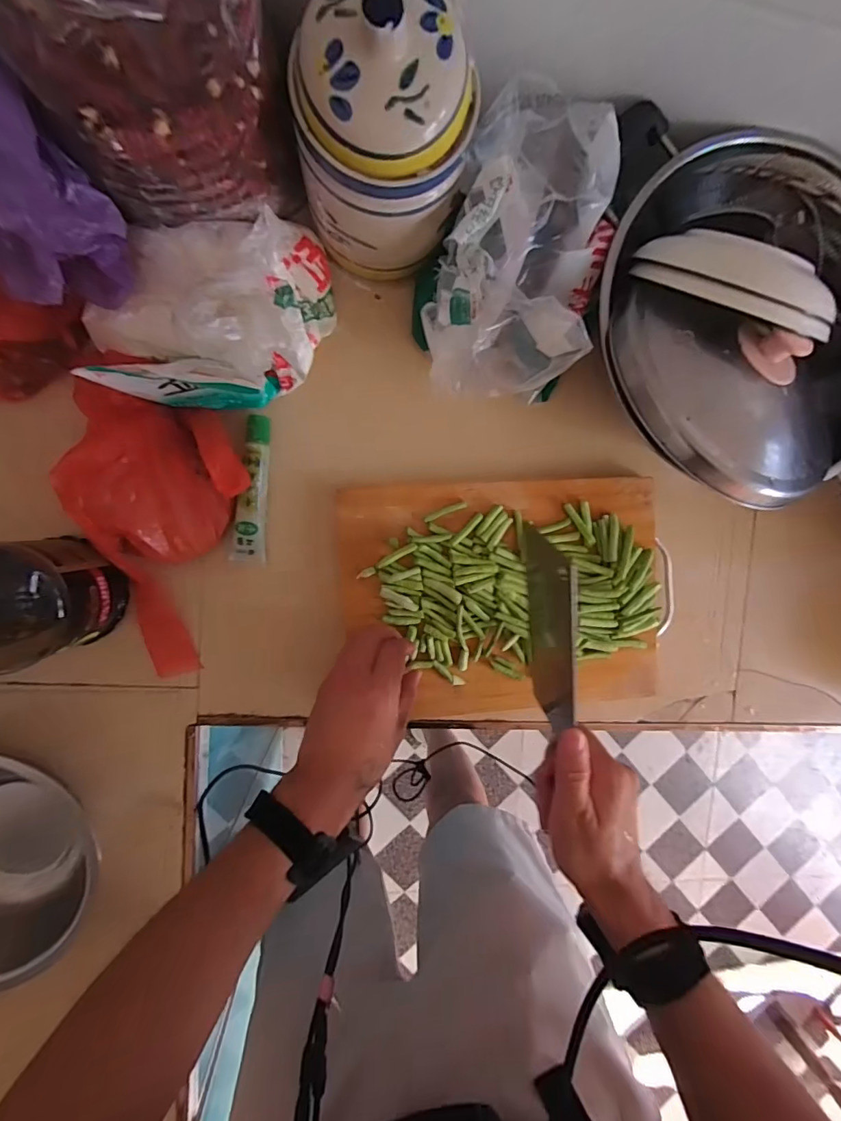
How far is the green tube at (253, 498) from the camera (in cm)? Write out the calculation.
Endpoints: (254, 414), (247, 562)
Actual span ≈ 14.3 cm
Span in pixels = √((254 − 247)² + (562 − 414)²) = 148 px
Focal length ≈ 470 px
Depth = focal length × actual span ÷ span in pixels = 470 × 14.3 ÷ 148 = 45.4 cm
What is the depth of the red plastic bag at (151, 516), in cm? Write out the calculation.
Endpoints: (221, 419), (156, 672)
Actual span ≈ 23.3 cm
Span in pixels = √((221 − 156)² + (672 − 419)²) = 261 px
Depth = focal length × actual span ÷ span in pixels = 470 × 23.3 ÷ 261 = 42.0 cm
